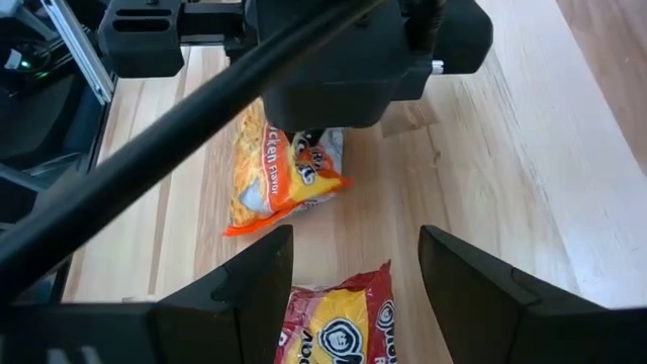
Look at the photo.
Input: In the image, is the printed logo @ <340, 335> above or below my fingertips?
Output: below
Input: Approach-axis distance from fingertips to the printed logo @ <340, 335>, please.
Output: 3.0cm
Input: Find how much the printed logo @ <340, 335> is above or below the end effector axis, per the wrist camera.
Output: down by 7.3cm
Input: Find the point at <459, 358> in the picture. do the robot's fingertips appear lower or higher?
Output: higher
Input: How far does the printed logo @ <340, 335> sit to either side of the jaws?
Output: left by 0.4cm
